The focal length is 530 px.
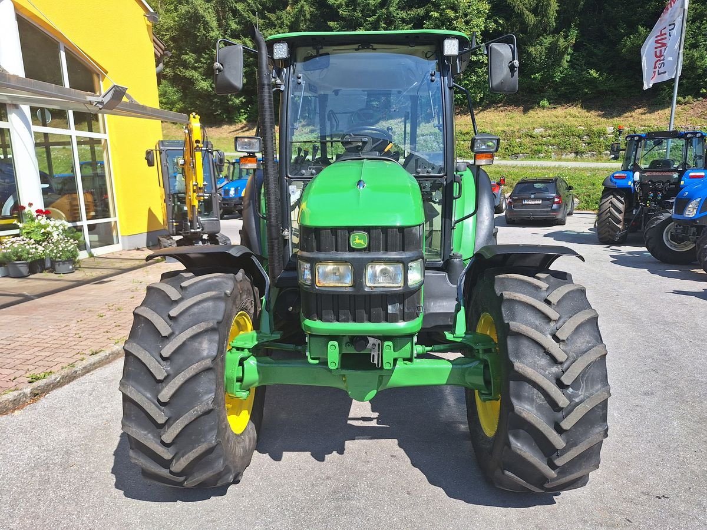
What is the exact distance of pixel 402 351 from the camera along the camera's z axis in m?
2.97

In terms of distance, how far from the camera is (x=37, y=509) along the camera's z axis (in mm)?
2992

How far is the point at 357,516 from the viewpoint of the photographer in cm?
290

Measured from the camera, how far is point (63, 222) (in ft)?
31.8

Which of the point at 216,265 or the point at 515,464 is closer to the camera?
the point at 515,464

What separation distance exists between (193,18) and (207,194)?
121 ft

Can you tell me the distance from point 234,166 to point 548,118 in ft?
77.9

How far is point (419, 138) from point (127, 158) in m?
9.79

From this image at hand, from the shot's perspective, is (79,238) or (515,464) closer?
(515,464)

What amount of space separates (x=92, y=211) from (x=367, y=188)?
10.0 m

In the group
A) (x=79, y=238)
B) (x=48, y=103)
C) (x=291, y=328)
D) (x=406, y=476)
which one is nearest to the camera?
(x=406, y=476)

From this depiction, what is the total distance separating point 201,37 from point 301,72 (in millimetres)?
44775

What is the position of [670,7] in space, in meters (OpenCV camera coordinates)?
(9.15, -7.42, 15.38)

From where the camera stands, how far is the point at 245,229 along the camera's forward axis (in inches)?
189

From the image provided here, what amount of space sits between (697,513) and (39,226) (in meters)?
9.76

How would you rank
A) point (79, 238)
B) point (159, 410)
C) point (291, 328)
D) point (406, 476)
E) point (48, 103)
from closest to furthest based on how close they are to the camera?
point (159, 410) < point (406, 476) < point (291, 328) < point (48, 103) < point (79, 238)

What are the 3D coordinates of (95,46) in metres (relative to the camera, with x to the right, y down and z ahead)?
(-5.26, -4.45, 10.84)

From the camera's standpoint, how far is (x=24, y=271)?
886cm

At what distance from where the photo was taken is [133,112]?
353 inches

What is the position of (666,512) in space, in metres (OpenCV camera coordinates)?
(1.70, 1.35, 2.90)

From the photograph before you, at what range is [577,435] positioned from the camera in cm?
274

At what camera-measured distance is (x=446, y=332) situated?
3535mm
